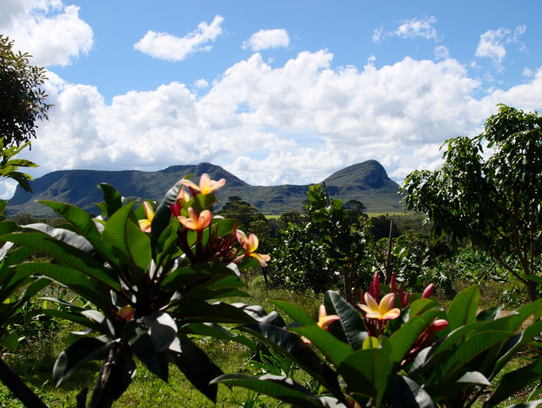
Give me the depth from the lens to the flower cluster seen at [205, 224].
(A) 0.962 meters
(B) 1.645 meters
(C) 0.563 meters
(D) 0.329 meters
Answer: (A)
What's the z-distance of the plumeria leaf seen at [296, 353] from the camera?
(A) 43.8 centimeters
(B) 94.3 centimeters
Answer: (B)
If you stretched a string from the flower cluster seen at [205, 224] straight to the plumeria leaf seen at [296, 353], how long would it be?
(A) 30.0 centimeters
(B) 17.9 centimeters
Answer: (A)
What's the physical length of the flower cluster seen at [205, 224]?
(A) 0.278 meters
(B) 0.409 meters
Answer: (A)
